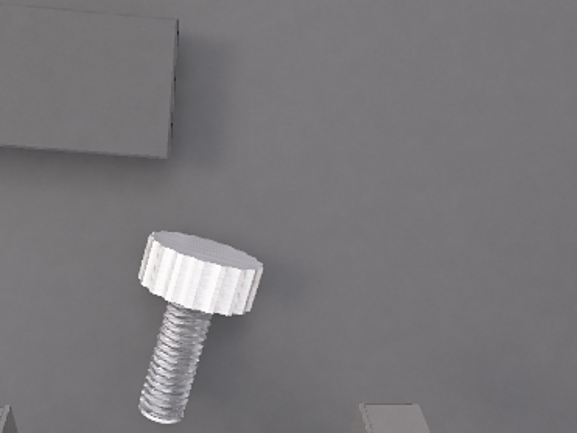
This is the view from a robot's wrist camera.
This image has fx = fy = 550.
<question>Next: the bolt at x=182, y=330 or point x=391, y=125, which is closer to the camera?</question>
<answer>bolt at x=182, y=330</answer>
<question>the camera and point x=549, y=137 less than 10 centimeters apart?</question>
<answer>Nope</answer>
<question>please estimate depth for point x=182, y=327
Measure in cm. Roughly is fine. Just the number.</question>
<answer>17</answer>
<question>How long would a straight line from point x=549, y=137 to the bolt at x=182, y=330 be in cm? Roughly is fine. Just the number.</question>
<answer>15</answer>
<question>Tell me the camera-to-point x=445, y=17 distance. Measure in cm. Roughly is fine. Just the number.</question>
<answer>20</answer>
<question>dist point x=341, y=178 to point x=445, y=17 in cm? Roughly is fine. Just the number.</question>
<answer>6</answer>
